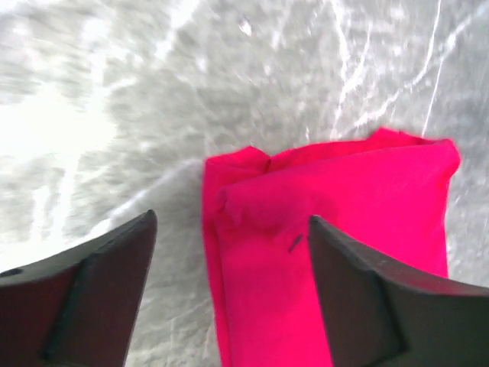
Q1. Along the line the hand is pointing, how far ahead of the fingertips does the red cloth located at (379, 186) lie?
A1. Projected onto the approach axis, the distance from the fingertips to the red cloth located at (379, 186) comes to 0.085 m.

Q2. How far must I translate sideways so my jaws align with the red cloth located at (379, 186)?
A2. The lateral move that lines the hand up with the red cloth located at (379, 186) is 0.124 m to the right.

